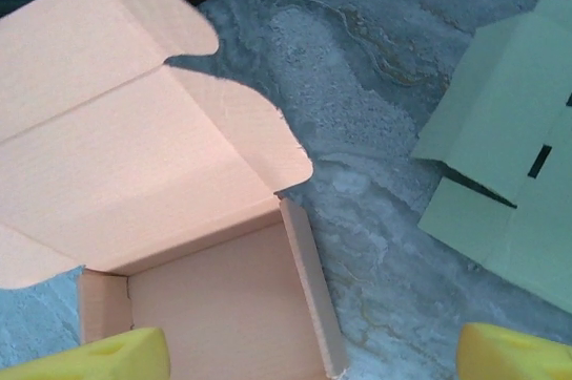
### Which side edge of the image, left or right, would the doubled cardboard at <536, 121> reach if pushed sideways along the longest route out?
left

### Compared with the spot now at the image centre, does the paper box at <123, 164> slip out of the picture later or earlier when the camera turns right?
earlier

